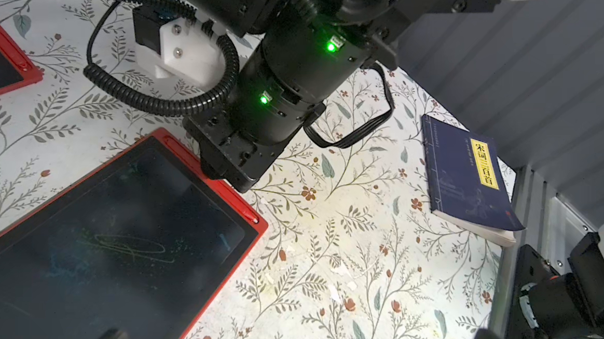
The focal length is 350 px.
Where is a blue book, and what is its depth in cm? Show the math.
Pixel: (468, 195)
Endpoints: (443, 122), (484, 238)
Size in pixels = √((484 − 443)² + (238 − 122)²) = 123 px
Physical size ≈ 19.0 cm
Depth = focal length × physical size ÷ size in pixels = 350 × 19.0 ÷ 123 = 54.1 cm
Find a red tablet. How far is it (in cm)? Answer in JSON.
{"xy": [126, 253], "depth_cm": 27.5}
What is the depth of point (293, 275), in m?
0.33
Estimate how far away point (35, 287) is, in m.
0.24
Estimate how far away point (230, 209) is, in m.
0.34
